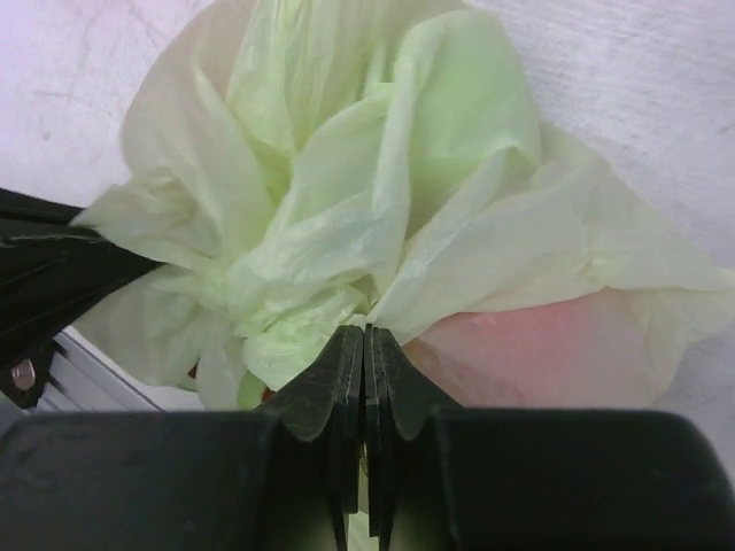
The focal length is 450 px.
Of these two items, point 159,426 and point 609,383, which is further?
point 609,383

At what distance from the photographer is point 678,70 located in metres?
0.197

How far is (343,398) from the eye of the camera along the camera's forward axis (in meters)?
0.084

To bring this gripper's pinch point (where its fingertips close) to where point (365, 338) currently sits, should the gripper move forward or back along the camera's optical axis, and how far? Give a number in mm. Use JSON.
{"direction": "back", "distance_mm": 21}

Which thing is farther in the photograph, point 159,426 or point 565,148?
point 565,148

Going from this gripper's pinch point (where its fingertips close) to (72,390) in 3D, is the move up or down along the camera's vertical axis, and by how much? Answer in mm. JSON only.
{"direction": "down", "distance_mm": 76}

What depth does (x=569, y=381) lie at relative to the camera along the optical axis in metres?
0.166

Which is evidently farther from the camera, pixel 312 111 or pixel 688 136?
pixel 688 136

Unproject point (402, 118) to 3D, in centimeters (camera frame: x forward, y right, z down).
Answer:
(14.6, 1.2, -5.0)

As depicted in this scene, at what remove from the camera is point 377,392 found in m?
0.089

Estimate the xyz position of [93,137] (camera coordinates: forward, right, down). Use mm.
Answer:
(341, -207, -104)

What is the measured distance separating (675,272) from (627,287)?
2.2 centimetres

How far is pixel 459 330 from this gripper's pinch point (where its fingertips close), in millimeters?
36

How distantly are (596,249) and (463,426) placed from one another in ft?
0.490

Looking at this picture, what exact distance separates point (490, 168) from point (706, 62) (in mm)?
127

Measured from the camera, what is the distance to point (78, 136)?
347 millimetres

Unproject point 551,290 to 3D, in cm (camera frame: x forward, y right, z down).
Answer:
(15.8, 6.5, 0.6)

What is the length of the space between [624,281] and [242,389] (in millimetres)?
148

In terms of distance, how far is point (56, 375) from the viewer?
371 mm

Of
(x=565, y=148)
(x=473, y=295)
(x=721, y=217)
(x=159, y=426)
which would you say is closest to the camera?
(x=159, y=426)

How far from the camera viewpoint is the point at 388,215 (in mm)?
140

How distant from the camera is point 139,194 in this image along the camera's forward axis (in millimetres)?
167

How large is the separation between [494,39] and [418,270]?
8.8 cm

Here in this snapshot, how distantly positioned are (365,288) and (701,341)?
0.158m

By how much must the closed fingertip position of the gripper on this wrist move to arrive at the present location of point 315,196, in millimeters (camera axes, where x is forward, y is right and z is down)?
(1, -14, -44)

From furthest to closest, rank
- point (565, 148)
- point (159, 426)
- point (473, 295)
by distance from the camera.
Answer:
point (565, 148) > point (473, 295) > point (159, 426)

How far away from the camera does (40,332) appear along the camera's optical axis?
0.169 metres
